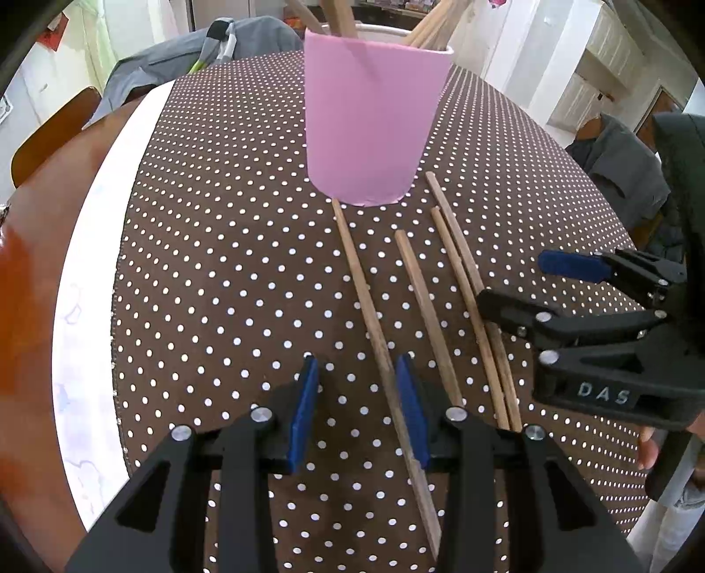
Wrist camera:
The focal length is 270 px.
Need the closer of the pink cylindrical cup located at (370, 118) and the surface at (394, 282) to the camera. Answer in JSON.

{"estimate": "pink cylindrical cup located at (370, 118)"}

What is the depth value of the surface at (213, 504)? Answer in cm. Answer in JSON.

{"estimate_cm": 8.7}

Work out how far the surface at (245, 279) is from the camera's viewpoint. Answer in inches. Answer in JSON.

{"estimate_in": 5.4}

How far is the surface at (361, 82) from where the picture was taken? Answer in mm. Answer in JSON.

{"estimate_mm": 90}

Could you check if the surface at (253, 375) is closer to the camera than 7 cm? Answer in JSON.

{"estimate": false}

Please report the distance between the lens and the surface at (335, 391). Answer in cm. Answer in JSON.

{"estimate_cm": 11.8}

